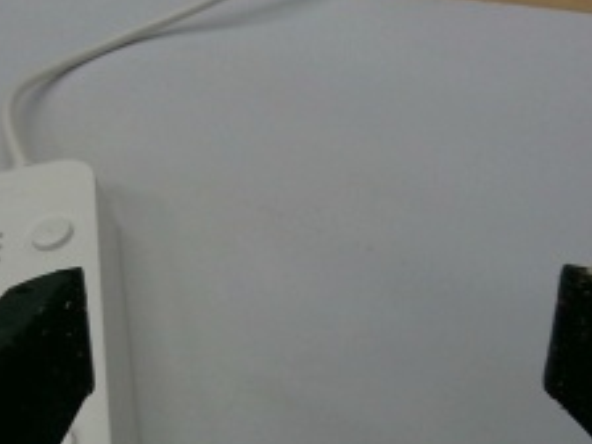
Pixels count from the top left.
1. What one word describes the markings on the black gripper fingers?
Speckled
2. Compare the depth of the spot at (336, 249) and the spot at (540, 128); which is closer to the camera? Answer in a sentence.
Measured from the camera, the closer of the spot at (336, 249) and the spot at (540, 128) is the spot at (336, 249).
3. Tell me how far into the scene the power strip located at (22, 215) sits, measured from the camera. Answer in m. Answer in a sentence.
The range from the camera to the power strip located at (22, 215) is 0.206 m.
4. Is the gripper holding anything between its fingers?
No, there is nothing between the gripper's fingers.
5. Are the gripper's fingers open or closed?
The gripper's fingers are wide open.
